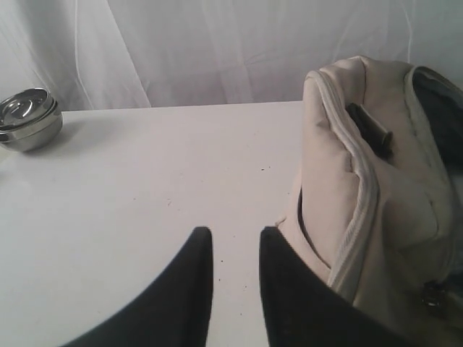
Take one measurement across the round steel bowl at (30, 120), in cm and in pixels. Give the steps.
Physical size ≈ 13.4 cm
Edge pixels: (31, 88), (31, 150)
Apparent size = 150 - 88 = 62 px
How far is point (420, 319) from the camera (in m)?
0.23
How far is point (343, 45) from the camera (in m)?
0.68
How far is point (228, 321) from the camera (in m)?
0.36
